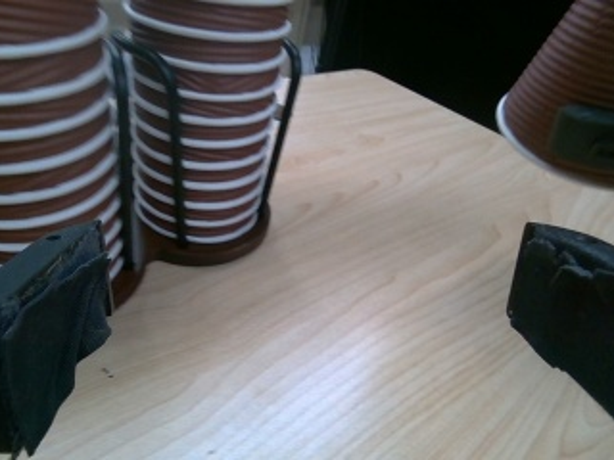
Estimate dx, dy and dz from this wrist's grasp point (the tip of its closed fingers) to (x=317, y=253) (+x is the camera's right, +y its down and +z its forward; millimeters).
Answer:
(8, 11, 184)

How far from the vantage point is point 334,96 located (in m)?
0.55

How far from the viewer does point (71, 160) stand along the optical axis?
0.16 meters

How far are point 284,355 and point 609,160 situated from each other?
0.18 meters

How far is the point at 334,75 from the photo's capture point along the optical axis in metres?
0.61

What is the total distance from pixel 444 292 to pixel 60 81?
0.26m

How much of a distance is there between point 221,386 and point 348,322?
8.6 cm

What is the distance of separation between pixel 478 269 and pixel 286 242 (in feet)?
0.47

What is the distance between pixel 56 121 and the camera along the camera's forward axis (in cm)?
15.1

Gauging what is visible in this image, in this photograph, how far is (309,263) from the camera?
0.29m

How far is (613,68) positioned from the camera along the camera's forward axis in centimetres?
18.6

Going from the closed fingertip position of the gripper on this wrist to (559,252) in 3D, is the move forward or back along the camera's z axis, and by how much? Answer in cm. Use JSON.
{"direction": "back", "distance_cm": 3.1}

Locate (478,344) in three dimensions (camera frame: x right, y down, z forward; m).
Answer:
(0.103, 0.069, 0.262)

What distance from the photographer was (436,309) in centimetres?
27.8

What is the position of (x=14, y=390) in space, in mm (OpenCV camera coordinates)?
(-43, 24, 57)

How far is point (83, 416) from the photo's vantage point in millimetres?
178

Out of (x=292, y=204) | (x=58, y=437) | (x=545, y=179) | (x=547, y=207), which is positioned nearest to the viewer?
(x=58, y=437)

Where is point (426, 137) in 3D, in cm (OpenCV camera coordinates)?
(13.7, -10.8, 49.5)

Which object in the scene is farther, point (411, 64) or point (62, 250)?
point (411, 64)

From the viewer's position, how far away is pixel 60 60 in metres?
0.14

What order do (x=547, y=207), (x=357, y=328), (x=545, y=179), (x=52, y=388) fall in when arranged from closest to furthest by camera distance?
1. (x=52, y=388)
2. (x=357, y=328)
3. (x=547, y=207)
4. (x=545, y=179)

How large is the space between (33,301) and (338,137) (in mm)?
415

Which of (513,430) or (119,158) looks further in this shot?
(513,430)

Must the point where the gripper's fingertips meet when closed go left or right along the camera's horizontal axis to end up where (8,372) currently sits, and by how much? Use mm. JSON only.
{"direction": "left", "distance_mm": 42}

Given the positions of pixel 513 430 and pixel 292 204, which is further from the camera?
pixel 292 204

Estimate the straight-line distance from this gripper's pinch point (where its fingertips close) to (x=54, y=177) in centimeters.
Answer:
11.7

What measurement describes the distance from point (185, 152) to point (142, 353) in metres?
0.11
